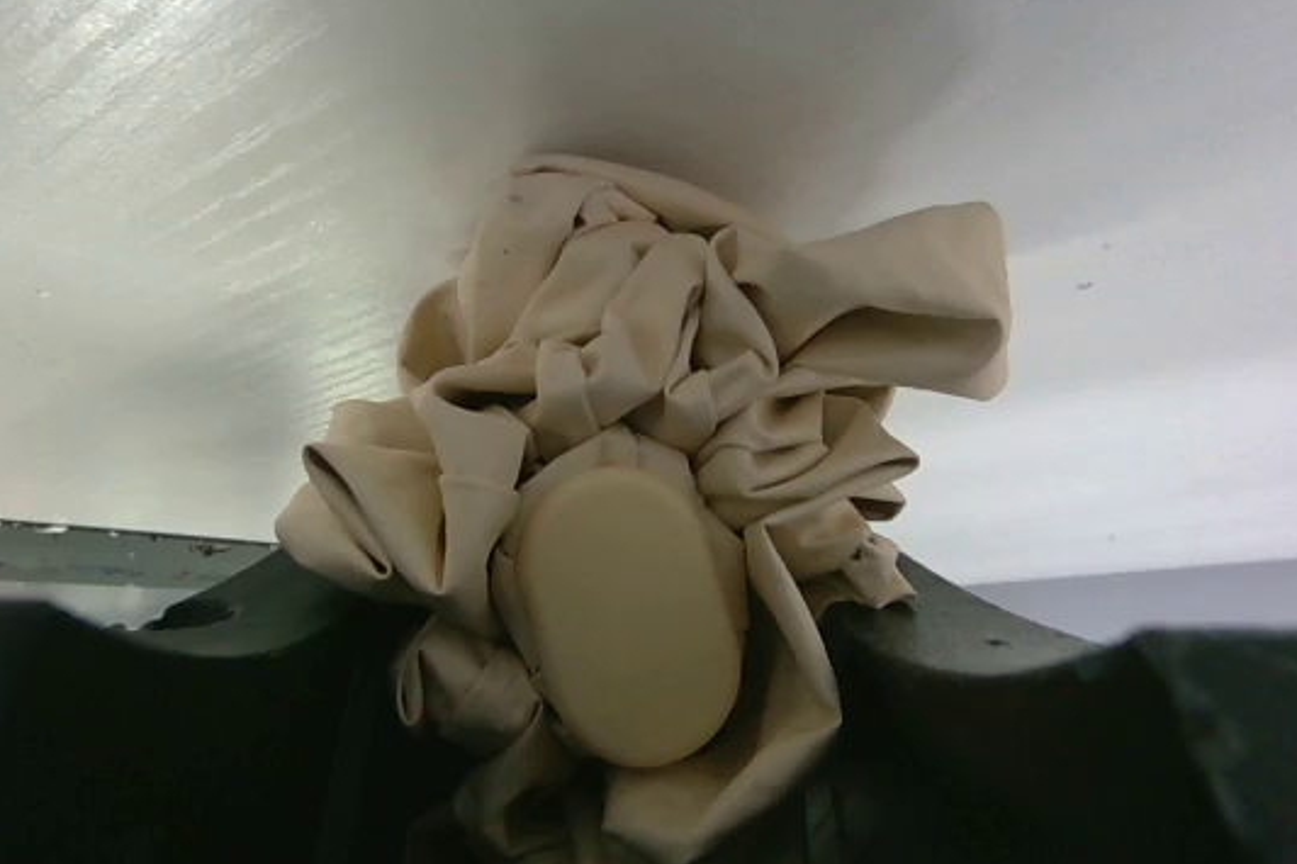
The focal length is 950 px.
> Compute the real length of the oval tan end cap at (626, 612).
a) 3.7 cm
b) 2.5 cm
b
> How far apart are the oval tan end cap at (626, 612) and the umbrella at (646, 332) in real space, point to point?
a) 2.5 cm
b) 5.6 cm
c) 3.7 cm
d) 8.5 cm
a
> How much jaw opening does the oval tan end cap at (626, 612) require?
1.6 cm
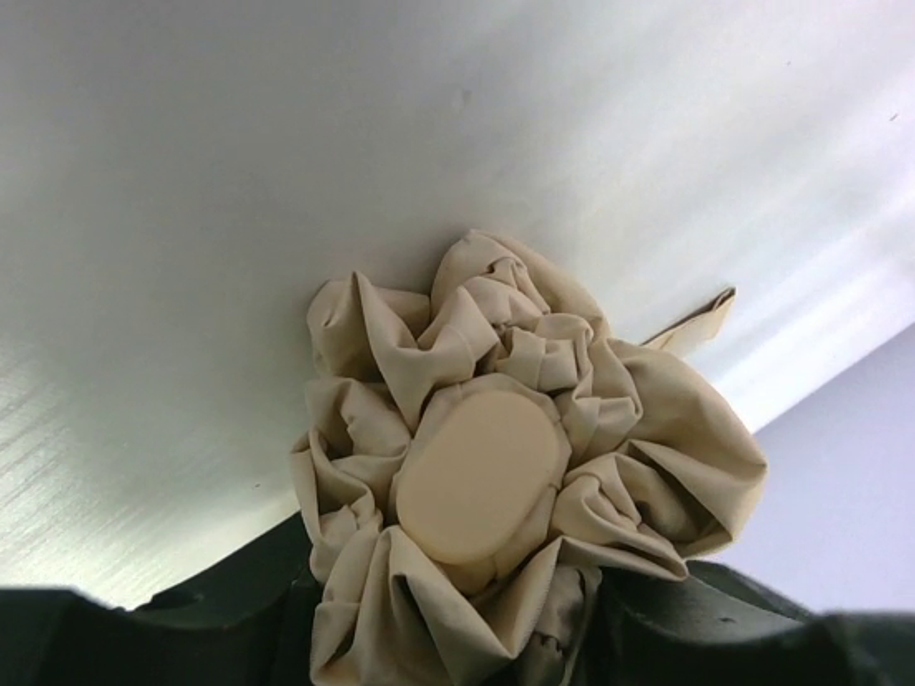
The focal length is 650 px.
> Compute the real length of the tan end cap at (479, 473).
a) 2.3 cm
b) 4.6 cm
a
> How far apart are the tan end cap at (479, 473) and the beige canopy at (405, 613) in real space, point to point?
1.9 cm
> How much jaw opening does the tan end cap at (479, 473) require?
1.6 cm
